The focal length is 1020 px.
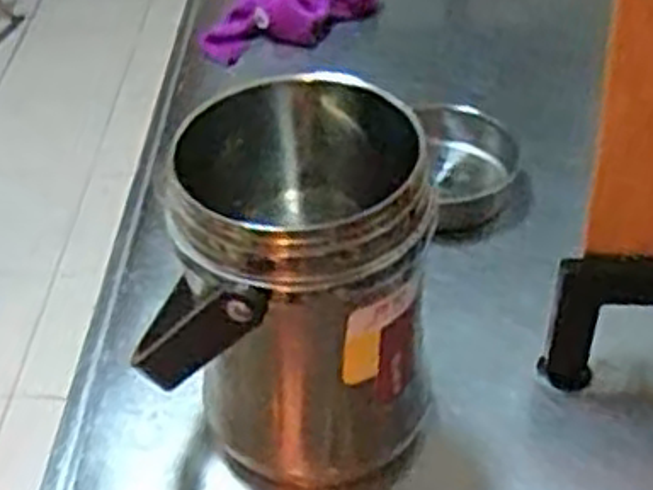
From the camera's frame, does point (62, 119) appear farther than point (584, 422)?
Yes

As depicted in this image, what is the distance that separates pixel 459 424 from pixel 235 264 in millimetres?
217

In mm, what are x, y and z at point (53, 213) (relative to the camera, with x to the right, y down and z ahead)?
(-625, -71, 2330)

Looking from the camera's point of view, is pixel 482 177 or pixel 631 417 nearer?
pixel 631 417

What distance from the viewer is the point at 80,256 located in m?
2.205

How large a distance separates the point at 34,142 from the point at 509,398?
83.68 inches

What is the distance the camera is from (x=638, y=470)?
1.999 feet

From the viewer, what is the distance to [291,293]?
48.3cm

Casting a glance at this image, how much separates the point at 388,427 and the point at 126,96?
212.0 centimetres

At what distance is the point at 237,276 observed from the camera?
48.1 centimetres

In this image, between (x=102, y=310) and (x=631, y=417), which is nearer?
(x=631, y=417)

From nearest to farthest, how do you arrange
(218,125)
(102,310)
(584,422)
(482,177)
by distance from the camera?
(218,125)
(584,422)
(102,310)
(482,177)

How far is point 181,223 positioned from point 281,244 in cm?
5.4

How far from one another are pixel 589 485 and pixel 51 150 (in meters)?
2.133

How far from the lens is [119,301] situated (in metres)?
0.717

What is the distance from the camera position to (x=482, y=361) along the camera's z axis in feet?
2.193

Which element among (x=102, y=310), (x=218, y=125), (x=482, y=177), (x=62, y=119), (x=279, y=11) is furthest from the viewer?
(x=62, y=119)

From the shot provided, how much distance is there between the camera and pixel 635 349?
67.8 cm

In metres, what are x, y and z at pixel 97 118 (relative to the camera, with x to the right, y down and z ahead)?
(-0.575, -0.317, 2.571)

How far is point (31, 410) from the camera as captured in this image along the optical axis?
6.216 ft

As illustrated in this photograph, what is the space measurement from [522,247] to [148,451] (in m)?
0.308

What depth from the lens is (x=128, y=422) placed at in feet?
2.105

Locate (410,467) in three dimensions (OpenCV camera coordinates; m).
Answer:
(0.049, 0.131, 0.601)
